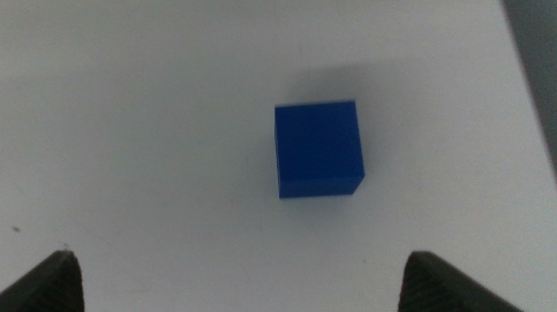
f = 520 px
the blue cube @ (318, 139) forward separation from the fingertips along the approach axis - 19.2cm
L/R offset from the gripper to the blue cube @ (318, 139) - Right: 5.7cm
